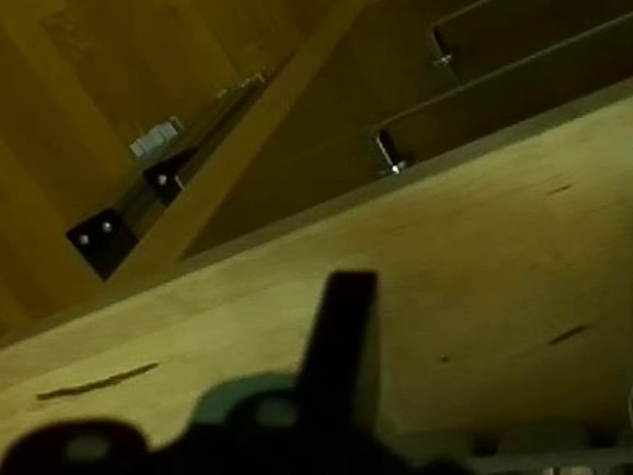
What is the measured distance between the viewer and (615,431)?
529 mm

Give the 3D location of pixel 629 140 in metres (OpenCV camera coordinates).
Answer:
(0.141, -0.044, 0.459)

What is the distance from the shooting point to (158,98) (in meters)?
1.58

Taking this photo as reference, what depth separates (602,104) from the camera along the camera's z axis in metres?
0.46

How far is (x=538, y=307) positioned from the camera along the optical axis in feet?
1.69

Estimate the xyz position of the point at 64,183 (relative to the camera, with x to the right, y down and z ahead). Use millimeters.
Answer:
(-387, -86, 1708)

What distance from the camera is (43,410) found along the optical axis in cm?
63.6

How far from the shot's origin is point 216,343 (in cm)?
57.8

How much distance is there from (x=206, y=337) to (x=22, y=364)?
11.5cm

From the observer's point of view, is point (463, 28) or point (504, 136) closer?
point (504, 136)

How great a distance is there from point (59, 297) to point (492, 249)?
141.5cm

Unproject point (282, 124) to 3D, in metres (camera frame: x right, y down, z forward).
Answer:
(-0.025, -0.090, 0.847)

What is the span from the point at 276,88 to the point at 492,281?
0.49m

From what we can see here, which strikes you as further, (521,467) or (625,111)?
(521,467)

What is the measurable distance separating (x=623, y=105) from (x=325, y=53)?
586 mm

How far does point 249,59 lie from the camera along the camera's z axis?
4.957 feet

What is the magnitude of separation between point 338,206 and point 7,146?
1276 mm

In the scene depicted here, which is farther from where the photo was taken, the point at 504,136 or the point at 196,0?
the point at 196,0

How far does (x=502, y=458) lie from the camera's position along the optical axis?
0.52m

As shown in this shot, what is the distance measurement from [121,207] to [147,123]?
0.14m

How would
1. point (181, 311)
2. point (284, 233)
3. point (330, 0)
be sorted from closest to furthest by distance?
point (284, 233)
point (181, 311)
point (330, 0)

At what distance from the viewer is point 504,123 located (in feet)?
1.83

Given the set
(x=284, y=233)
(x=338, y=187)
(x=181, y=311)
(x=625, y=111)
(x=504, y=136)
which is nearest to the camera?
(x=625, y=111)
